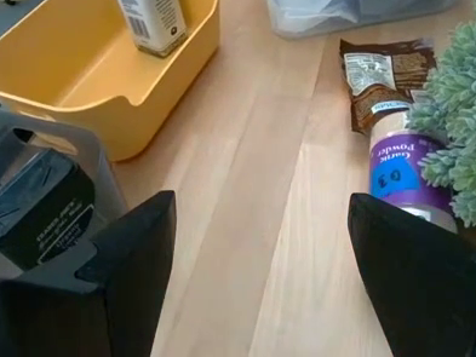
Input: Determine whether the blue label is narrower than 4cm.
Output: yes
